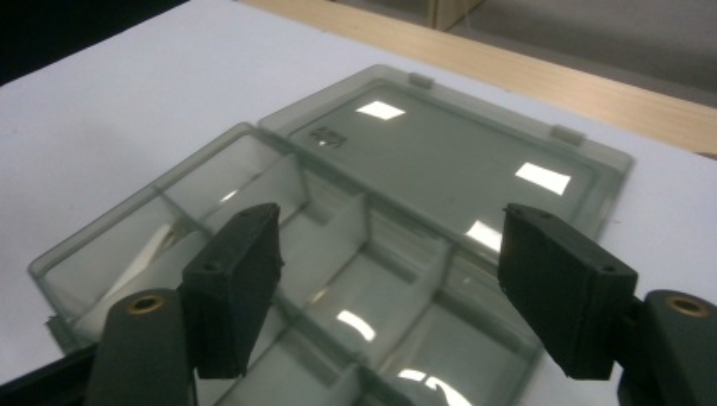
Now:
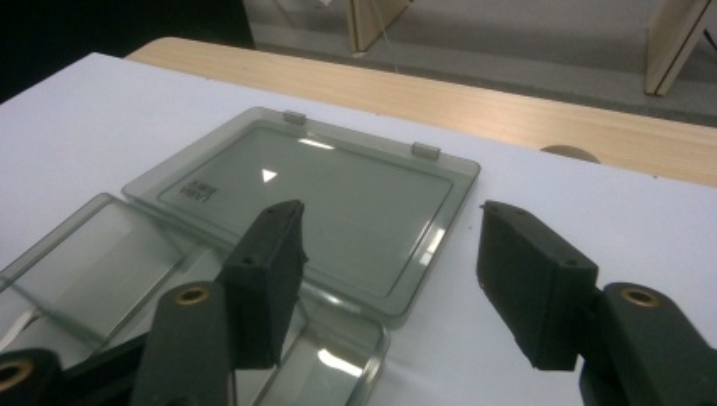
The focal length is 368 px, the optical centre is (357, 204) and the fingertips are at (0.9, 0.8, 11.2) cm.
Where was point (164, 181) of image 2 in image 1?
[294, 123]
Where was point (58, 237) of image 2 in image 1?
[204, 156]
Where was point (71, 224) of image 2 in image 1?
[216, 145]
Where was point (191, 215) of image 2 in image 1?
[324, 159]
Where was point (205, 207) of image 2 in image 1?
[337, 153]
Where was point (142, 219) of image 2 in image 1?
[280, 154]
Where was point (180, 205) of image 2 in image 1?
[311, 148]
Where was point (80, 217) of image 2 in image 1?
[223, 140]
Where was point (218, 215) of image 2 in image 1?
[351, 164]
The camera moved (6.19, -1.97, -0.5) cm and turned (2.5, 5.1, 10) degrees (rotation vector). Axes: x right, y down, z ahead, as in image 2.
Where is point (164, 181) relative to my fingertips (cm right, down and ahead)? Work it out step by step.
Same point in image 1: (294, 123)
Lens distortion: small
Corrected for the turn = (294, 123) rotated by (-2.5, -5.1, -10) degrees = (248, 153)
Parallax in x = 248 − 164 = 84 px
Pixels from centre = 248 − 357 = -109 px
Depth = (focal length × move right − pixels from centre × move ahead) / parallax = (368 × 6.19 − (-109) × (-0.5)) / 84 = (2277.92 − 54.5) / 84 = 2223.42 / 84 = 26.5 cm
Right of the camera = (x − centre x) × depth / focal length = (164 − 357) × 26.5 / 368 = -13.9 cm
Down from the camera = (y − centre y) × depth / focal length = (181 − 204) × 26.5 / 368 = -1.7 cm
Offset = (right, down, depth) − fingertips = (-13.9, -1.7, 26.5) − (0.9, 0.8, 11.2) = (-14.8, -2.5, 15.3) cm
Between the fingers? no
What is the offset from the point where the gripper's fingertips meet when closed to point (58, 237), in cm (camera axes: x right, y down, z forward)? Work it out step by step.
Same point in image 1: (204, 156)
Lens distortion: small
Corrected for the turn = (204, 156) rotated by (-2.5, -5.1, -10) degrees = (160, 202)
Parallax in x = 160 − 58 = 102 px
Pixels from centre = 160 − 357 = -197 px
Depth = (focal length × move right − pixels from centre × move ahead) / parallax = (368 × 6.19 − (-197) × (-0.5)) / 102 = (2277.92 − 98.5) / 102 = 2179.42 / 102 = 21.4 cm
Right of the camera ≈ -17.6 cm
Down from the camera ≈ 2.0 cm
Offset = (right, down, depth) − fingertips = (-17.6, 2.0, 21.4) − (0.9, 0.8, 11.2) = (-18.5, 1.2, 10.2) cm
Between the fingers? no
